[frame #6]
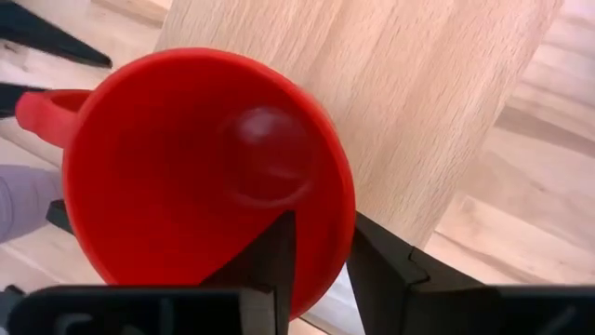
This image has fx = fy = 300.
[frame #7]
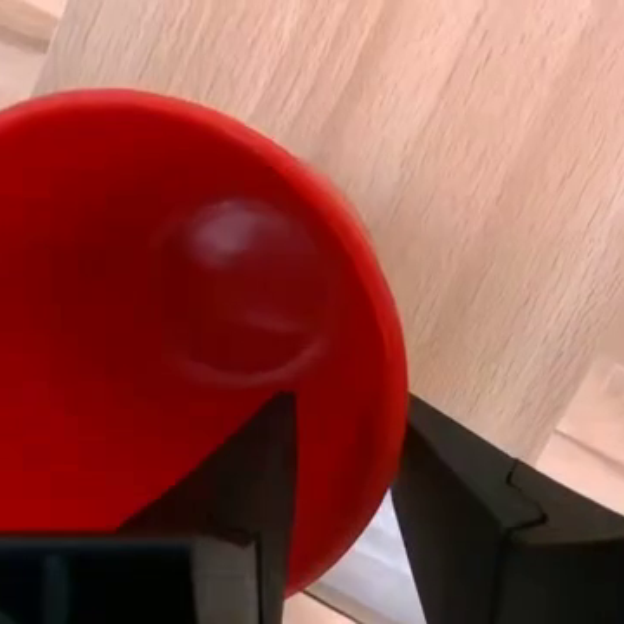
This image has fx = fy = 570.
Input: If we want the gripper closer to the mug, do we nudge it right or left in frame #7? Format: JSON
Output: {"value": "left"}
